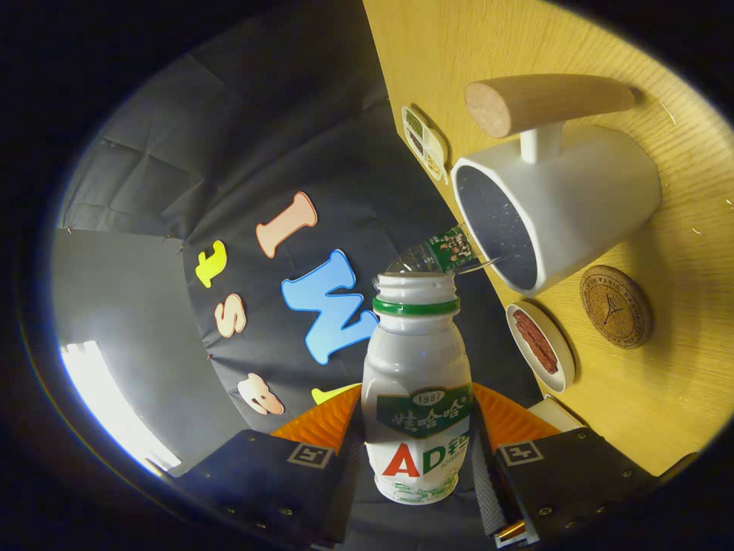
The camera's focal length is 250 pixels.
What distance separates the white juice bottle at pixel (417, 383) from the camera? About 9.1 cm.
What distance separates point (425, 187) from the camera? About 76.9 cm.
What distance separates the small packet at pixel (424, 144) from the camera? About 47.2 cm.
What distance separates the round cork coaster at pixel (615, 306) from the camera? About 13.4 cm.
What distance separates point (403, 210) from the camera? About 78.8 cm.
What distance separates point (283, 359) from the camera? About 90.6 cm.
